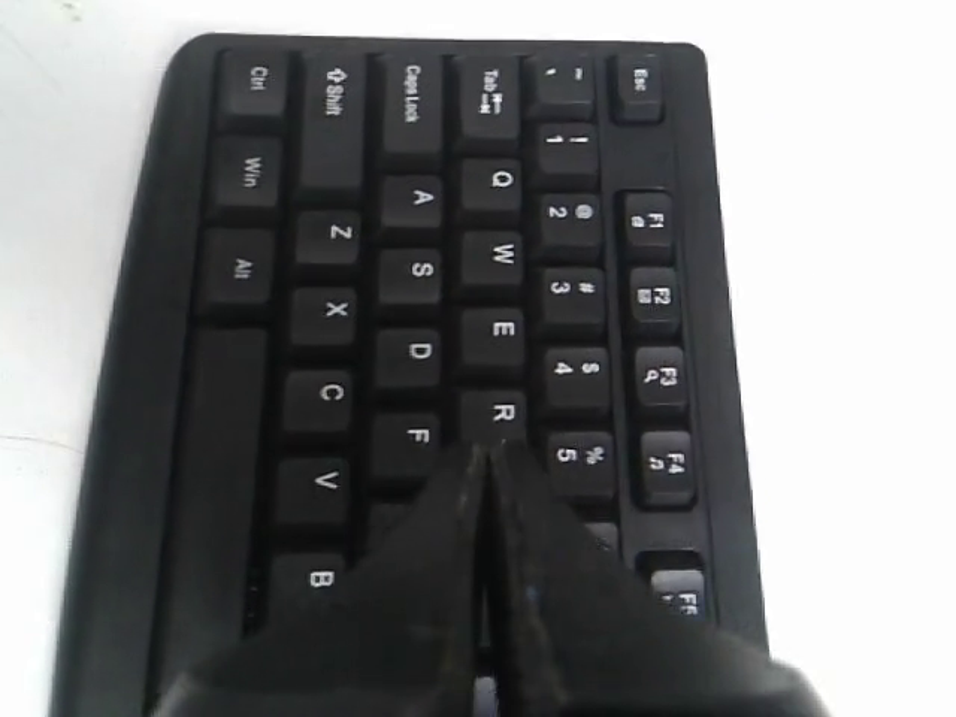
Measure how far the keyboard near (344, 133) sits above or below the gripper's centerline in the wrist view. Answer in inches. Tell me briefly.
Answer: Roughly 2.2 in up.
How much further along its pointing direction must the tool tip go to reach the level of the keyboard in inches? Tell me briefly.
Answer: 3.1 in in the pointing direction.
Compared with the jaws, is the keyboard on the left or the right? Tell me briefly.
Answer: Left, as far as I can tell.
